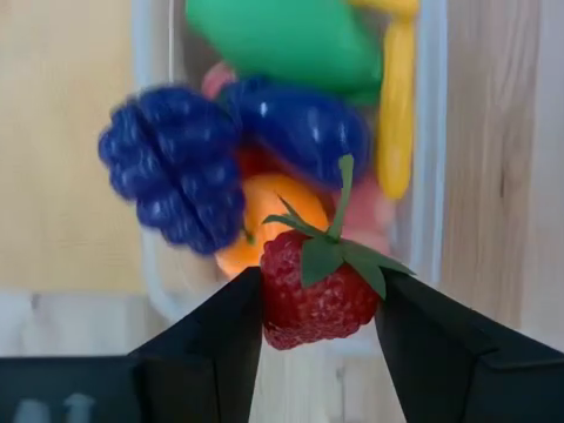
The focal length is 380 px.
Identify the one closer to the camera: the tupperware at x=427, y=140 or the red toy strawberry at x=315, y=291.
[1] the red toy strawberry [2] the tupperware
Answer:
1
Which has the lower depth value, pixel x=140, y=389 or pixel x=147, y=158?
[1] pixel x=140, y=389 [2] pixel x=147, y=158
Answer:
1
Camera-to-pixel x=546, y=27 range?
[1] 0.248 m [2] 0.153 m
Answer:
2
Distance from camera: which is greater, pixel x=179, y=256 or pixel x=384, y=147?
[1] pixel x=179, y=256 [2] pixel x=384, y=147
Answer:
1
